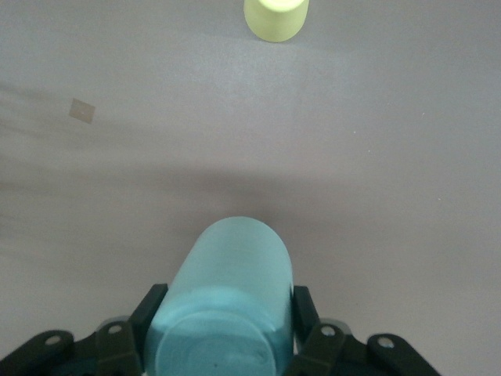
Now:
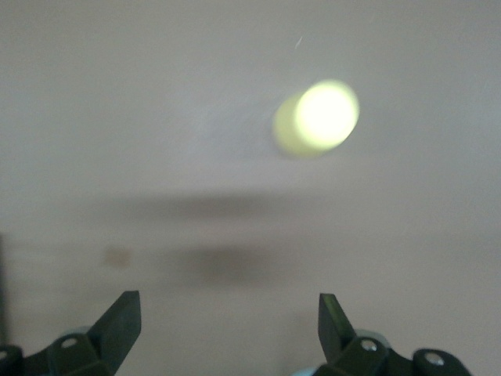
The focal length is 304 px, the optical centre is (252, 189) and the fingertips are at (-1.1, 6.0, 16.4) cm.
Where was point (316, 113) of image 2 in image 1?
out of view
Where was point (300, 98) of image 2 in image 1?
out of view
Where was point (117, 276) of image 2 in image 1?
[80, 128]
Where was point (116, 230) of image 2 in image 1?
[83, 83]
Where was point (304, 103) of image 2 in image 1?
out of view
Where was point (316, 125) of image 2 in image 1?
out of view
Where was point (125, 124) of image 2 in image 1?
out of view
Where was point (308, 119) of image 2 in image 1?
out of view
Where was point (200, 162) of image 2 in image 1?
[170, 29]
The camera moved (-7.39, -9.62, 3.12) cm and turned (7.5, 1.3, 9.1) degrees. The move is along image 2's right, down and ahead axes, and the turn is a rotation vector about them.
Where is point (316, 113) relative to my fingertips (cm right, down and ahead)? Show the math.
Same point in image 1: out of view, so can't triangulate
Depth: about 27.3 cm
Right of the camera = (x - centre x) * depth / focal length = (316 - 252) * 27.3 / 304 = 5.7 cm
Down from the camera = (y - centre y) * depth / focal length = (113 - 189) * 27.3 / 304 = -6.8 cm
Offset = (right, down, depth) - fingertips = (5.7, -6.8, 27.3) - (-1.1, 6.0, 16.4) = (6.8, -12.8, 10.9) cm
Between the fingers? no
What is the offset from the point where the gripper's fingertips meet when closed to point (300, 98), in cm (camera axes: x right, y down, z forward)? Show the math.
Same point in image 1: out of view, so can't triangulate
Depth: about 27.7 cm
Right of the camera = (x - centre x) * depth / focal length = (300 - 252) * 27.7 / 304 = 4.4 cm
Down from the camera = (y - centre y) * depth / focal length = (98 - 189) * 27.7 / 304 = -8.3 cm
Offset = (right, down, depth) - fingertips = (4.4, -8.3, 27.7) - (-1.1, 6.0, 16.4) = (5.5, -14.3, 11.3) cm
Between the fingers? no
